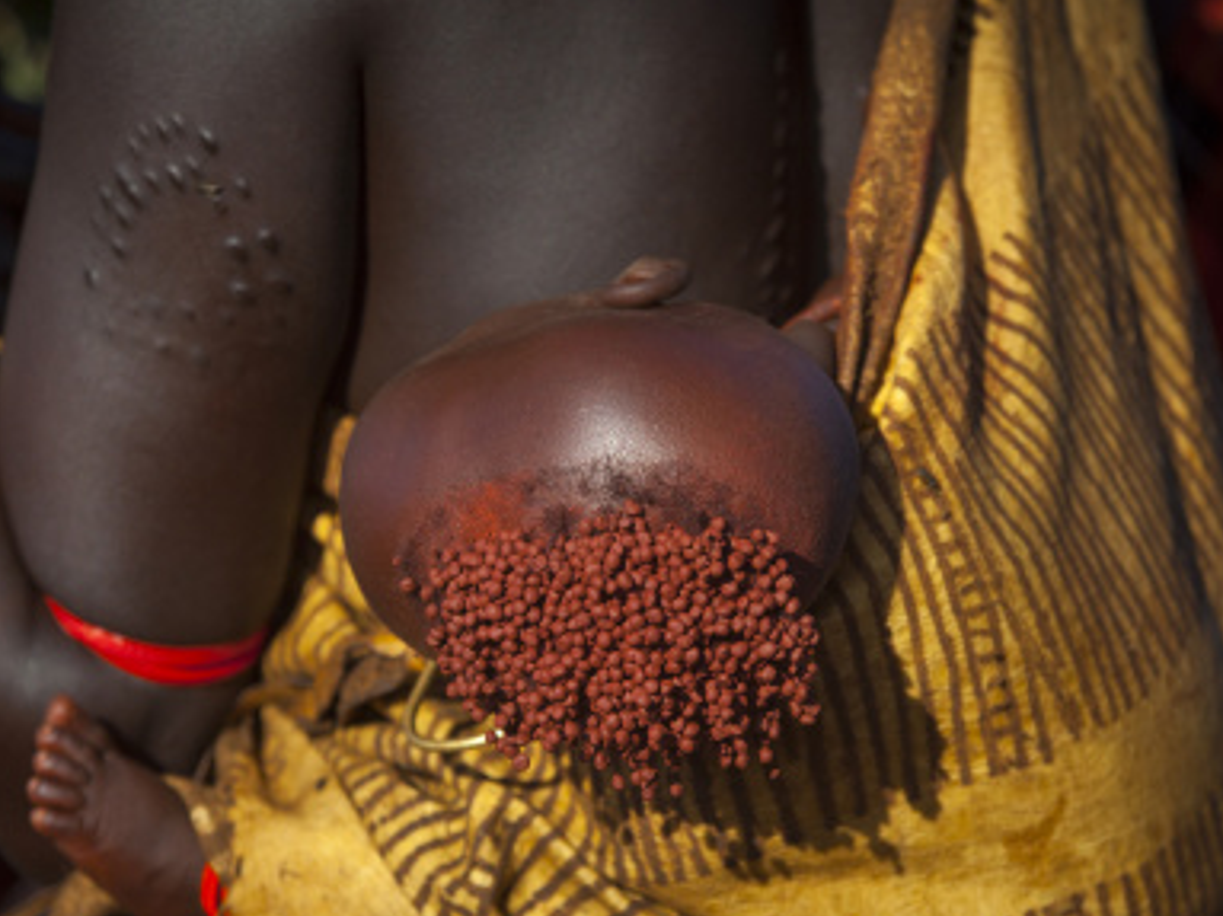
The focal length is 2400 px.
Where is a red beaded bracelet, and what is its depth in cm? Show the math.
Pixel: (161, 655)
Edge pixels: (62, 630), (250, 665)
Span in the image = √((250 - 62)² + (665 - 630)²) = 191 px
True span ≈ 7.1 cm
Depth = focal length × true span / span in the image = 2400 × 7.1 / 191 = 89.2 cm
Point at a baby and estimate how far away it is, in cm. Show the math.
Pixel: (554, 556)
Edge pixels: (62, 850), (835, 390)
Span in the image = √((835 - 62)² + (850 - 390)²) = 900 px
True span ≈ 25.8 cm
Depth = focal length × true span / span in the image = 2400 × 25.8 / 900 = 68.8 cm
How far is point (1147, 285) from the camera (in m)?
0.965
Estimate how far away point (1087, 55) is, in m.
0.972
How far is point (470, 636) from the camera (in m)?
0.680
